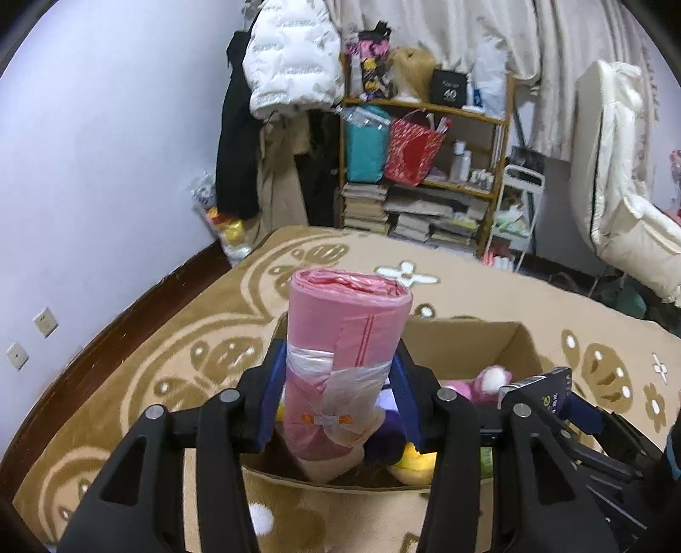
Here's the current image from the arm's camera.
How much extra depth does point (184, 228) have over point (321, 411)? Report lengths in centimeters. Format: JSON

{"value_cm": 94}

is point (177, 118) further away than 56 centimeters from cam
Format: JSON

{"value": true}

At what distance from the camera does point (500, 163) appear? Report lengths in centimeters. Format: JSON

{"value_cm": 82}

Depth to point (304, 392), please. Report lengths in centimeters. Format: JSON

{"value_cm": 11}

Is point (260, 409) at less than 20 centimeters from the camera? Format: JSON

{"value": true}

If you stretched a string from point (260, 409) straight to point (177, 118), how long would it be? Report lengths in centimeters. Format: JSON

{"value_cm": 120}

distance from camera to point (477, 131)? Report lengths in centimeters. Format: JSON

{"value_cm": 96}

